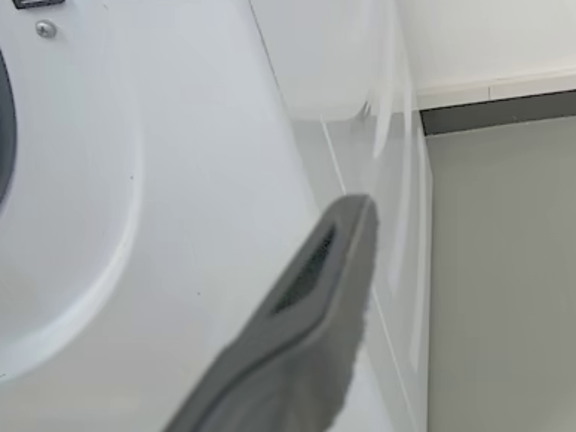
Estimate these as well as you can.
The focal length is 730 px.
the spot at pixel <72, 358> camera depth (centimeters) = 50.4
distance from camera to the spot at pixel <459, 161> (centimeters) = 98.3
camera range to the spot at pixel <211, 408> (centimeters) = 8.2
